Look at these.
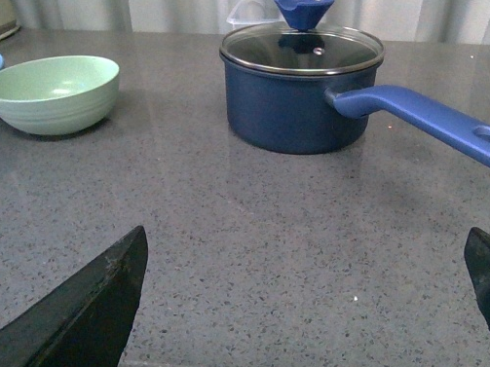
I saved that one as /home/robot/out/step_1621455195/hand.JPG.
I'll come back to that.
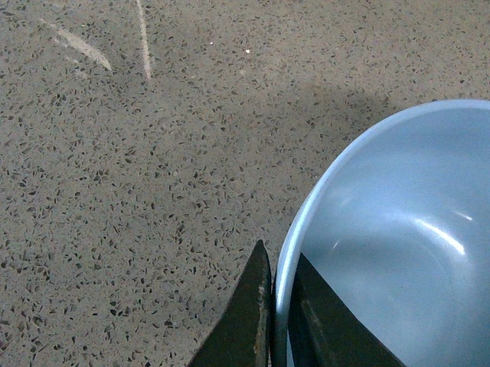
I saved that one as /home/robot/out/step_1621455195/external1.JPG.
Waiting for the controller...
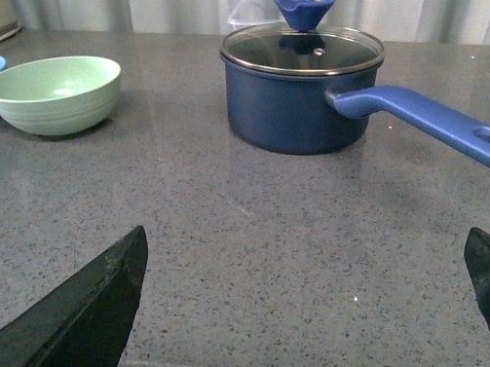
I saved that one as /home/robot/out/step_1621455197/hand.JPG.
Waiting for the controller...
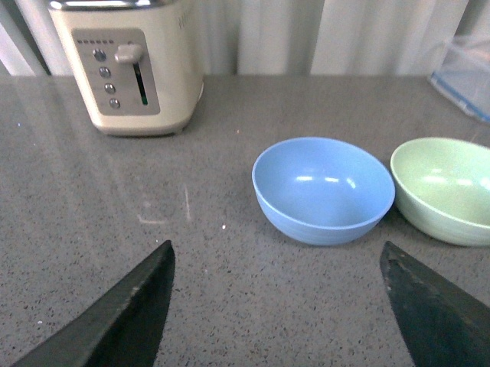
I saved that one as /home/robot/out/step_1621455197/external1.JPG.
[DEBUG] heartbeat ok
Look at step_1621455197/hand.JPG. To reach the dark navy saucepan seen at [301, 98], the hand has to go right.
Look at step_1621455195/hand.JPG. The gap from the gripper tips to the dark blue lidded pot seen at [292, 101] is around 268 mm.
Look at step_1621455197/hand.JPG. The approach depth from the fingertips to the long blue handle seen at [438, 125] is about 145 mm.
